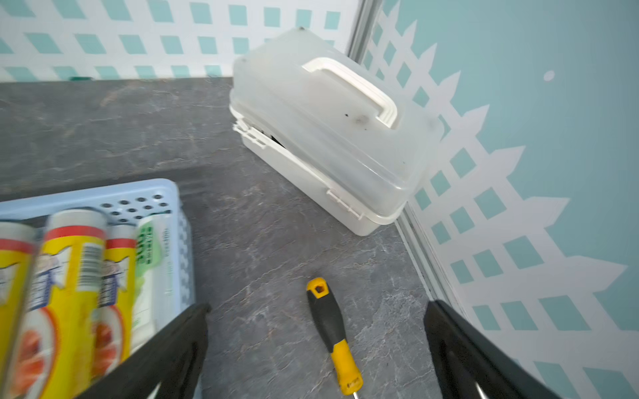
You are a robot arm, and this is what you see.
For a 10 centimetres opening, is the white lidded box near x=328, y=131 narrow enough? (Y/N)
N

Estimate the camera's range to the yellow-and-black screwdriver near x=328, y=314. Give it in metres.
0.247 metres

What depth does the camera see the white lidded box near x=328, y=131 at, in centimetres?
24.6 centimetres

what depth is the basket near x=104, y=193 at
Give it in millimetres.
219 millimetres

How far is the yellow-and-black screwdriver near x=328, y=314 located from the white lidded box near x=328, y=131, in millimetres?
188 millimetres

